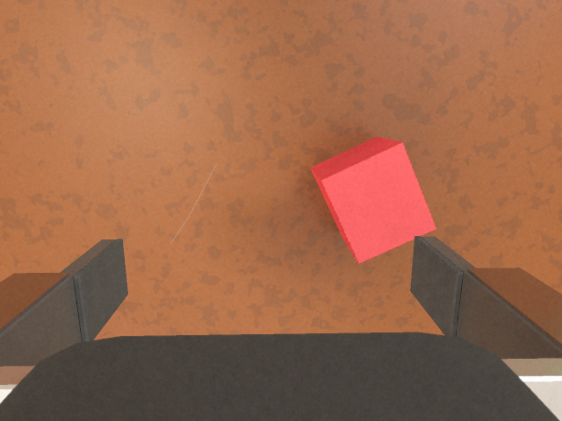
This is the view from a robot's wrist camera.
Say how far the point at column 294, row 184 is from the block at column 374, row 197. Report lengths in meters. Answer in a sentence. I'd say 0.064 meters.
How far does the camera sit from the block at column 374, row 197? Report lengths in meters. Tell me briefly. Looks like 0.215 meters.
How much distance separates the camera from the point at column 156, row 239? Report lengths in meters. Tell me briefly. About 0.269 meters.
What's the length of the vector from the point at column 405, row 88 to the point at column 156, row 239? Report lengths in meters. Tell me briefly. Best guess: 0.187 meters.
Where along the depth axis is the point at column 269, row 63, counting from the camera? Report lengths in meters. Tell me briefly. About 0.246 meters from the camera.
